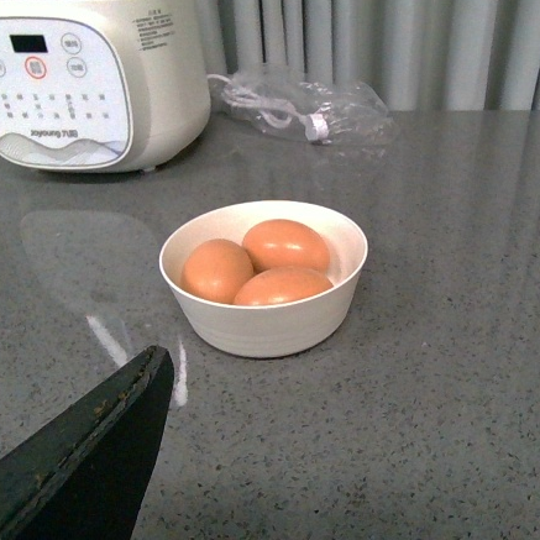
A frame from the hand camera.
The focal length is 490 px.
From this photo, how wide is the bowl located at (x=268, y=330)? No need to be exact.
About 0.11 metres, judging by the image.
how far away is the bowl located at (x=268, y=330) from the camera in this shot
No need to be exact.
Roughly 0.25 metres.
